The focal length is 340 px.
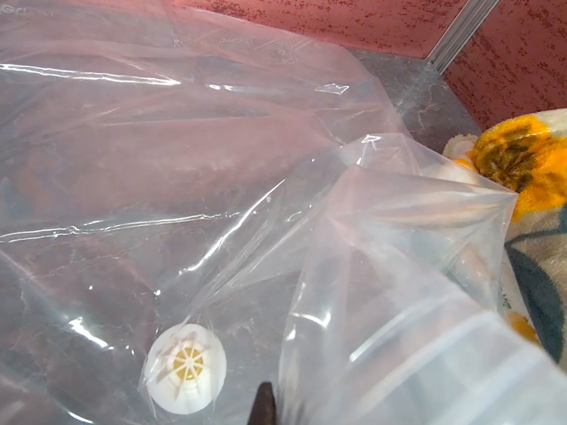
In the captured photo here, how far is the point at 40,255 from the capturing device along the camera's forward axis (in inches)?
9.57

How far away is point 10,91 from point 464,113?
2.159 feet

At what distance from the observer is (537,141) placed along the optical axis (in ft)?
1.01

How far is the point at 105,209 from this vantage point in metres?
0.28

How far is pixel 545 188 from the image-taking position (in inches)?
11.13

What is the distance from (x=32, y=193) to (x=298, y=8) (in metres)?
0.45

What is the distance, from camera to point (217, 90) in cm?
40.4

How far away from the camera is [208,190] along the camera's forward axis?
326 millimetres

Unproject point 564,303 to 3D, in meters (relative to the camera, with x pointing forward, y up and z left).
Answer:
(0.247, -0.060, -0.198)

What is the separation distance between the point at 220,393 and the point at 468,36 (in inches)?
29.32

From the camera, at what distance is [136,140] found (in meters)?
0.33

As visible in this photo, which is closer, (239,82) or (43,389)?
(43,389)

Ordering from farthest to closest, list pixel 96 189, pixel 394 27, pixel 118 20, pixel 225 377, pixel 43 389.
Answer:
1. pixel 394 27
2. pixel 118 20
3. pixel 96 189
4. pixel 225 377
5. pixel 43 389

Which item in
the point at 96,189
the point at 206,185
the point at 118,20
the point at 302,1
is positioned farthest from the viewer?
the point at 302,1

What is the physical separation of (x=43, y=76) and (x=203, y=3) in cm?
25.1

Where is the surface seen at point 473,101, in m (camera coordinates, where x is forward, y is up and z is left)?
(0.685, 0.209, -0.379)

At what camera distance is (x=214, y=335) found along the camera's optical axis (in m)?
0.26

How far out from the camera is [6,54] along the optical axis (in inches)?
12.63

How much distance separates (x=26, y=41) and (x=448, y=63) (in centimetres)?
73.0

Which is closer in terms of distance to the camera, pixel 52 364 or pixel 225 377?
pixel 52 364

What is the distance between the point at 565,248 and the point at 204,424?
11.14 inches

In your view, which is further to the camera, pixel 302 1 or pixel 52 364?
pixel 302 1

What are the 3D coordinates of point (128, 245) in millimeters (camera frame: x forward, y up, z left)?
(271, -24, 124)
